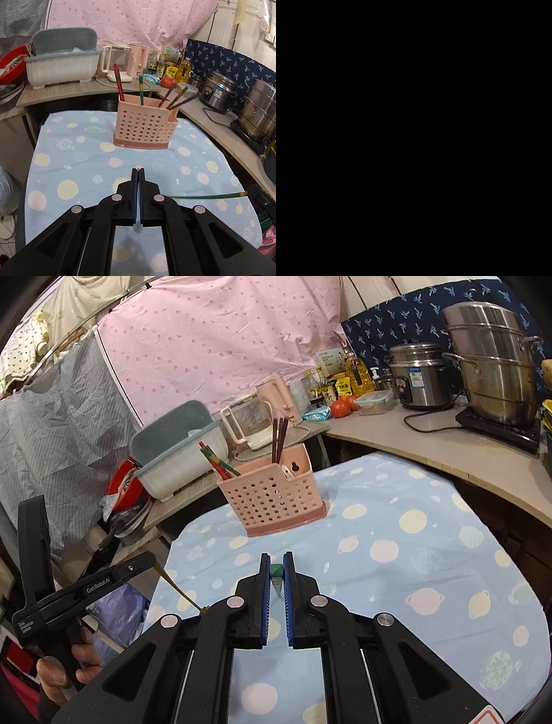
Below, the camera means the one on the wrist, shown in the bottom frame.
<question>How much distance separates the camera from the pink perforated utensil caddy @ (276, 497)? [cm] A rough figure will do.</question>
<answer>It's about 42 cm away.</answer>
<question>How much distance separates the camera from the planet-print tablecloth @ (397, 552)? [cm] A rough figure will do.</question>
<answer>It's about 29 cm away.</answer>
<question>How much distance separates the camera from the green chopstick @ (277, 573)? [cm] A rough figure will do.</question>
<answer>It's about 12 cm away.</answer>
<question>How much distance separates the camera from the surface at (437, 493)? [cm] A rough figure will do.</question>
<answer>It's about 34 cm away.</answer>
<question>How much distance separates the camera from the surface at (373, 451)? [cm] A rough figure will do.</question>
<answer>It's about 60 cm away.</answer>
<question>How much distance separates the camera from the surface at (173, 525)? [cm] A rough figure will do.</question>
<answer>It's about 79 cm away.</answer>
